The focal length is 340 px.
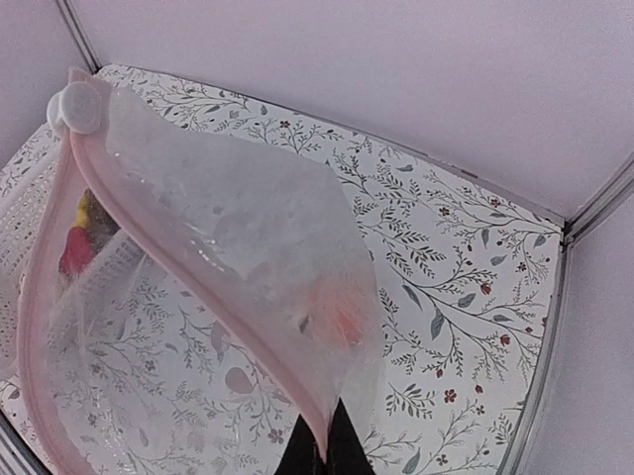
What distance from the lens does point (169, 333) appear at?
38.9cm

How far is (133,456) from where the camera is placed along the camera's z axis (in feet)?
1.023

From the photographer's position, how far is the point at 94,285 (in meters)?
0.411

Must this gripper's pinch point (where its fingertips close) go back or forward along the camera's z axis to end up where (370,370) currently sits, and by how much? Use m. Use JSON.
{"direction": "forward", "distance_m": 0.272}

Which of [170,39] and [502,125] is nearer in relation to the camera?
[502,125]

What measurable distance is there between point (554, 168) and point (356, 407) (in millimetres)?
433

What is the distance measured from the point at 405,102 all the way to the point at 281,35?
0.217 m

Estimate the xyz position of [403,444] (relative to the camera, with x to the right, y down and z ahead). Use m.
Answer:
(0.097, 0.238, 0.324)

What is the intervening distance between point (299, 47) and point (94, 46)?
64.6 centimetres

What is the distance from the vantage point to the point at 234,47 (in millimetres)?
514

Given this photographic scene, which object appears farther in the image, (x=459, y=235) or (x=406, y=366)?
(x=459, y=235)

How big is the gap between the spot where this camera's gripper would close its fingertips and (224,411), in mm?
315

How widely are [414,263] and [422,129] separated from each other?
216mm

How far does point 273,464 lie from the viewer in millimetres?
317

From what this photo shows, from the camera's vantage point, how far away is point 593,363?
298 mm

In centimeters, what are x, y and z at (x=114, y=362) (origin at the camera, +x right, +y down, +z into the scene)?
(-26.9, 16.8, 36.9)

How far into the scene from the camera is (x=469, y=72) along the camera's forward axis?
0.373 meters

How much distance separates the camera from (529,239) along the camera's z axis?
0.443 m

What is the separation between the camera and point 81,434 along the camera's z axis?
318 millimetres

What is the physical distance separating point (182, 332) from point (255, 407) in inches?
5.12

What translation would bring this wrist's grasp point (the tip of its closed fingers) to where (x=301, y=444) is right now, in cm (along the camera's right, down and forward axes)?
(-0.5, -0.5, -2.7)

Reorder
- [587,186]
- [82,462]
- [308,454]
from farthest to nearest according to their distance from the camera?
[587,186]
[82,462]
[308,454]

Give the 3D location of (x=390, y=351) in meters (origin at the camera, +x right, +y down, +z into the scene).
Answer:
(0.086, 0.138, 0.378)

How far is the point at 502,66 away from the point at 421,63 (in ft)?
0.359

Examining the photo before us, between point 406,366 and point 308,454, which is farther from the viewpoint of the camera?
point 406,366

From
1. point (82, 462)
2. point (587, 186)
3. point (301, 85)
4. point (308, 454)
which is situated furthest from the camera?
point (301, 85)

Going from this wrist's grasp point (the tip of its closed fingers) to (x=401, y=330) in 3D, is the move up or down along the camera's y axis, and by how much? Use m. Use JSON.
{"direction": "down", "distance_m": 0.062}
